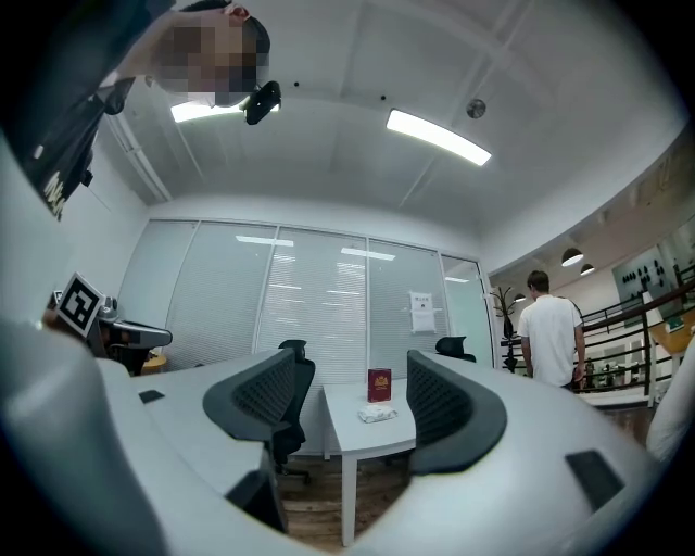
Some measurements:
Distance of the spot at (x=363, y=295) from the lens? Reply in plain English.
Approximately 1.71 metres.

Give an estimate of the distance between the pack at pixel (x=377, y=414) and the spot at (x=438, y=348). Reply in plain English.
1.00 metres or so.

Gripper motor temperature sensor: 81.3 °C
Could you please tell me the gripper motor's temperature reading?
81.3 °C

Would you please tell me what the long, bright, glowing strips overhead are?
They are ceiling lights.

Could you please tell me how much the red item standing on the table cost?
I'm sorry, but the photo doesn't show its price, so I can't tell.

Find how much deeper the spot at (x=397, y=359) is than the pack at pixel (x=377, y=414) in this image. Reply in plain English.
I'd say 0.87 metres.

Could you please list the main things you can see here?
I can see office chairs, white desks, a small table with a red box and a whitish packet, glass partitions with blinds, ceiling lights, and two people.

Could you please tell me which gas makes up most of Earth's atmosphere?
Nitrogen

